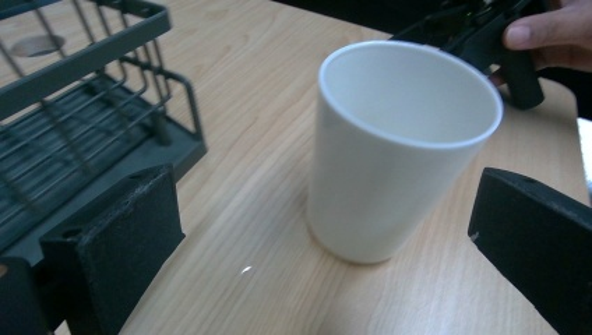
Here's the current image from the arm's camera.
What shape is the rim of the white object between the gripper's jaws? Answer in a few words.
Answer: Round
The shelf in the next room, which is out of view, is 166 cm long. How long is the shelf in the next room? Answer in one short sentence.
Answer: The shelf in the next room is 166 cm long.
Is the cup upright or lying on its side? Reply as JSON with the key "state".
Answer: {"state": "upright"}
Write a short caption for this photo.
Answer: Gripper approaching an item on a wooden table
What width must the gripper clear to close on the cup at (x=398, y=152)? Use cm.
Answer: 6.9 centimetres
